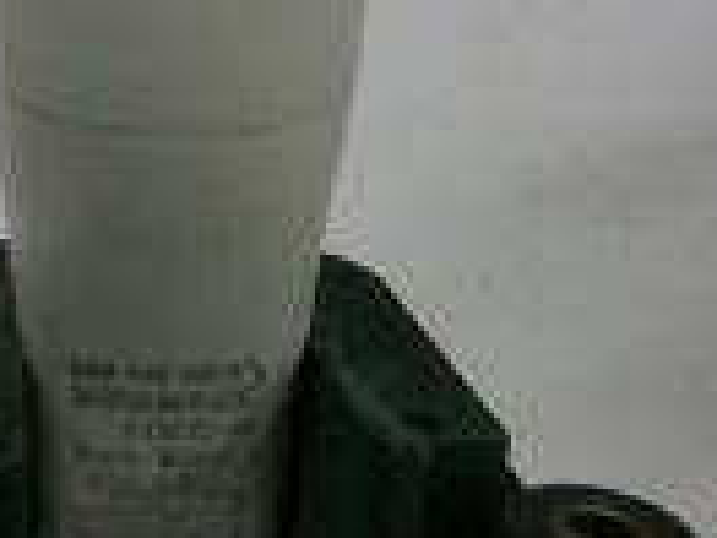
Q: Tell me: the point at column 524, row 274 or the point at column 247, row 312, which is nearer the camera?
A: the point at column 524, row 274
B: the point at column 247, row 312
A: B
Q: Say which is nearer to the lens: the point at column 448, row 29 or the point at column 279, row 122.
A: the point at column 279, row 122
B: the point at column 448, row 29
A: A
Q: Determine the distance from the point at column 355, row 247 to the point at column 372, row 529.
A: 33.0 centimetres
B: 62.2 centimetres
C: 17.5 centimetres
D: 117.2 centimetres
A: C
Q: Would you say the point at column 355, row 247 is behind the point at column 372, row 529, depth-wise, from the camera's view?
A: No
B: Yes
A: B
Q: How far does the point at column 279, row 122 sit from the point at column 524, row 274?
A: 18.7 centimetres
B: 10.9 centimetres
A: A
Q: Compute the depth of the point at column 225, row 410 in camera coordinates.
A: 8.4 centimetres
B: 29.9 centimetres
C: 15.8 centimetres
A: A
